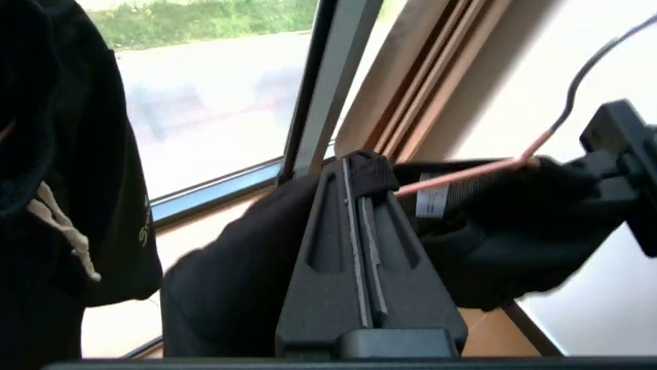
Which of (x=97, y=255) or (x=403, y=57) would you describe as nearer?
(x=97, y=255)

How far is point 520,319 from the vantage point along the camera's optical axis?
4.526ft

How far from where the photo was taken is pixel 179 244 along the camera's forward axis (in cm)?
128.5

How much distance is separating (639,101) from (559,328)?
0.893 metres

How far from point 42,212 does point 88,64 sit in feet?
0.516

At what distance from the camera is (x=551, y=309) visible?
126.9cm

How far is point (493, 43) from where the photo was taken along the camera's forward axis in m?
1.029

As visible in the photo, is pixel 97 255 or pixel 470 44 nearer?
pixel 97 255

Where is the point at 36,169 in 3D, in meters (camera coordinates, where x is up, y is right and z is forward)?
(0.010, -0.226, 0.254)

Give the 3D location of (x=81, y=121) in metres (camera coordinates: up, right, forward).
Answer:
(0.062, -0.250, 0.333)

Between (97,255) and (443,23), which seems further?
(443,23)

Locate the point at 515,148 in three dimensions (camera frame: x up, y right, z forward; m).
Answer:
(0.117, 0.653, 1.118)

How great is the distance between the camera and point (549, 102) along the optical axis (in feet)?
3.247

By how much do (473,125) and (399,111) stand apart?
0.303 m

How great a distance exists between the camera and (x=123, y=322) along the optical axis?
1082 millimetres

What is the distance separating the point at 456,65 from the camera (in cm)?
99.6

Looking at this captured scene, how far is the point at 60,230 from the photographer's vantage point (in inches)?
11.91

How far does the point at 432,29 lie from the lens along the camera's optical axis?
905 mm

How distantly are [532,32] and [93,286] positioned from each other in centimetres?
118.7

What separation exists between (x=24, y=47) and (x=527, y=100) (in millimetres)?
1179

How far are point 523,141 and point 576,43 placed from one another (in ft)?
1.040
